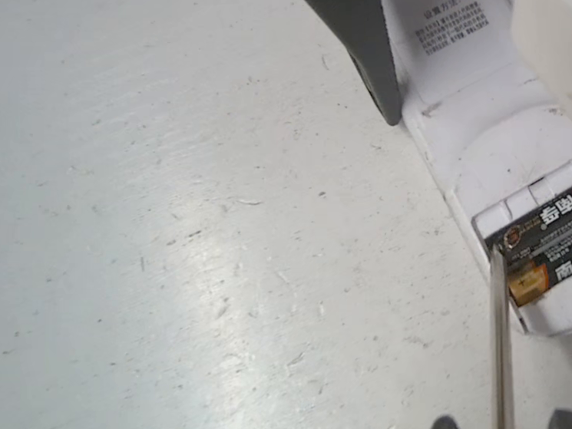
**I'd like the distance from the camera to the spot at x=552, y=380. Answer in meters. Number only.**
0.14

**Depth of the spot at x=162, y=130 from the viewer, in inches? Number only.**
8

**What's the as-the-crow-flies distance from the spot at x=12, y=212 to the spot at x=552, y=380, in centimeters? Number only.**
18

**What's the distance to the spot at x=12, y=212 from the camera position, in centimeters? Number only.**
21

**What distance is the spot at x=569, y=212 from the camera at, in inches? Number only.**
5

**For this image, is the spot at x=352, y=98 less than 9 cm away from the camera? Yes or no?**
no

